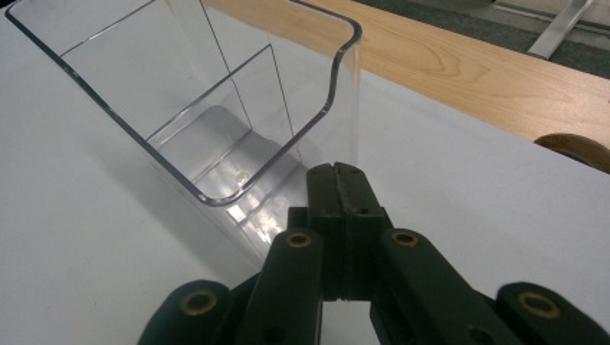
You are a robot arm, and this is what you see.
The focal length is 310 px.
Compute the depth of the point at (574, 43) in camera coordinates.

1102 millimeters

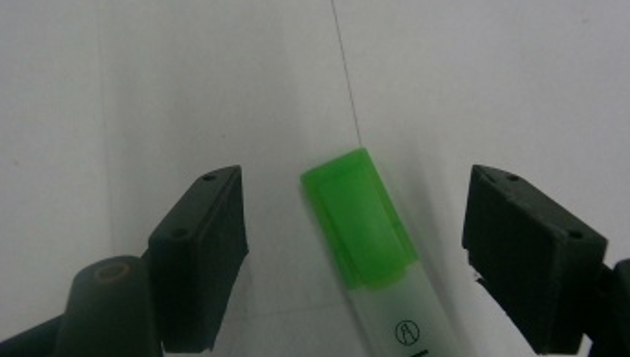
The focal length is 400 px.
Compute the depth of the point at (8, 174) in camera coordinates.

149 millimeters

